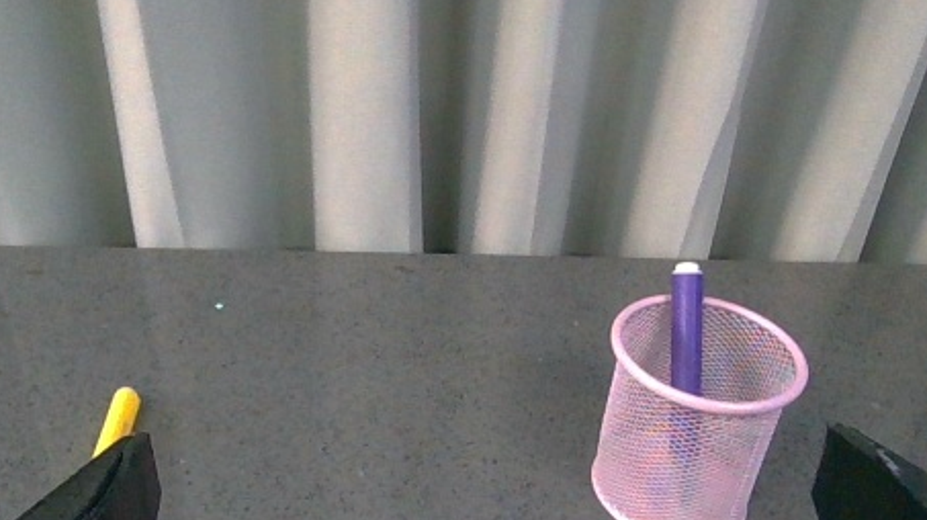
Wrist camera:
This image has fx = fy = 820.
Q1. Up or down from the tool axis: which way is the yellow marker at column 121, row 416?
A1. In gripper coordinates, the vertical direction toward the yellow marker at column 121, row 416 is down.

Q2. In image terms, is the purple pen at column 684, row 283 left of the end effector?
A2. No.

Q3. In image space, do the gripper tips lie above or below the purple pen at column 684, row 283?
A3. In the photo, the gripper tips are below the purple pen at column 684, row 283.

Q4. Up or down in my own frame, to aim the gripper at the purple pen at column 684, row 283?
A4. To aim directly at the purple pen at column 684, row 283, the end effector must shift, in its own frame, down.

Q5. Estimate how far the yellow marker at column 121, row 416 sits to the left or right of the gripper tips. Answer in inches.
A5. Measured sideways from the fingers, the position of the yellow marker at column 121, row 416 is 6.6 in left.

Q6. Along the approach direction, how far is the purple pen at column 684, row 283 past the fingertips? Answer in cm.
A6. Along the gripper's pointing direction, the purple pen at column 684, row 283 lies ahead of the fingertips by 27.7 cm.

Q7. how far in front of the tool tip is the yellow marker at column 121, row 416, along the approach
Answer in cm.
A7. The axial distance from the jaws to the yellow marker at column 121, row 416 is 28.8 cm.

